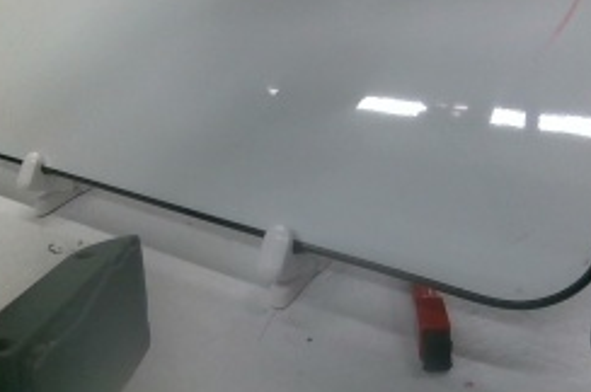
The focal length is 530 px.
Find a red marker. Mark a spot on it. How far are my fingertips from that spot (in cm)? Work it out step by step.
Where the fingertips would meet: pixel (362, 255), depth ≈ 11.2 cm
Red marker: pixel (432, 325), depth ≈ 18.6 cm
Forward = object depth − fingertip depth = 18.6 − 11.2 = 7.4 cm
Right of the fingertips ≈ 3.0 cm
Down from the fingertips ≈ 2.9 cm
Distance = √(forward² + right² + down²) = √(7.4² + 3.0² + 2.9²) = 8.5 cm
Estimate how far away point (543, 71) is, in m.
0.177
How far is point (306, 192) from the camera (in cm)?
21.3
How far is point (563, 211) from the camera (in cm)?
17.1
